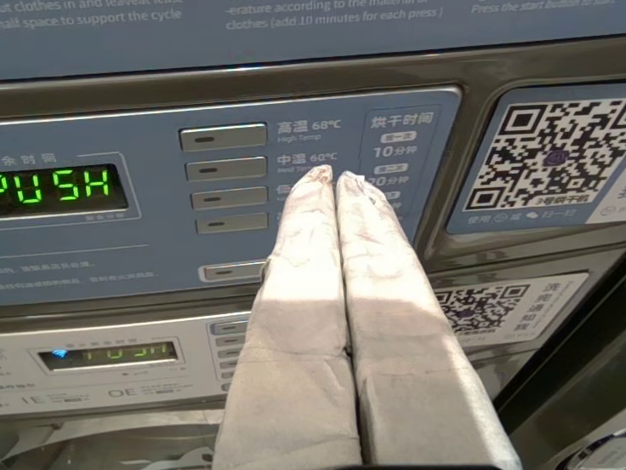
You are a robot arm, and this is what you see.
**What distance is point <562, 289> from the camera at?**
roughly 33.6 cm

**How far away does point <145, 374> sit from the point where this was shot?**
roughly 32.1 cm

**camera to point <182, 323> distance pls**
roughly 27.9 cm

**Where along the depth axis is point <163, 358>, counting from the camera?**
roughly 30.8 cm

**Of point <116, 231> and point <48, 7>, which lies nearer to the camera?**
point <48, 7>

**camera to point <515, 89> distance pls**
roughly 19.4 cm

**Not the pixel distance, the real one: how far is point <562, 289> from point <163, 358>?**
roughly 23.3 cm

